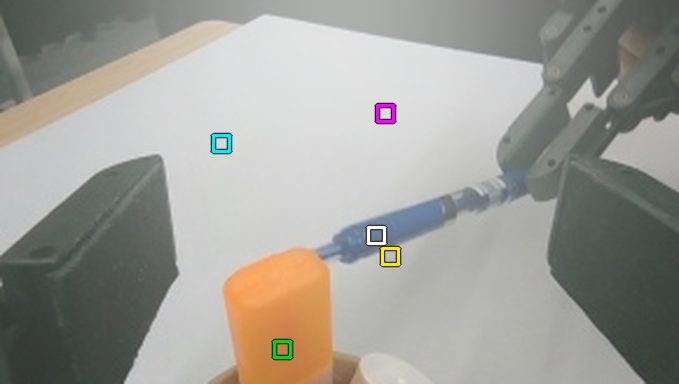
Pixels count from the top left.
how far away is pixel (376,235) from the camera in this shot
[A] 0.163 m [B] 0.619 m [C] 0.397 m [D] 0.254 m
A
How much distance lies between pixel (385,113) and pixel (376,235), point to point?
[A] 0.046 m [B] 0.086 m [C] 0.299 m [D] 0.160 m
C
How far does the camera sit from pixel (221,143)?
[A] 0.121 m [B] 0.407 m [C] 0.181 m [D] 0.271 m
B
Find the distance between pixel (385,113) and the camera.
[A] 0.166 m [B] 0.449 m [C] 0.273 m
B
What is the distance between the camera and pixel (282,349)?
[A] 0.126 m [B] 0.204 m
A
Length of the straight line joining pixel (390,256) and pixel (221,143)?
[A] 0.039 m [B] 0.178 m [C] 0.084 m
B
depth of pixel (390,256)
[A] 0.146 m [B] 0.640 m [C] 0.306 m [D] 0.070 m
C
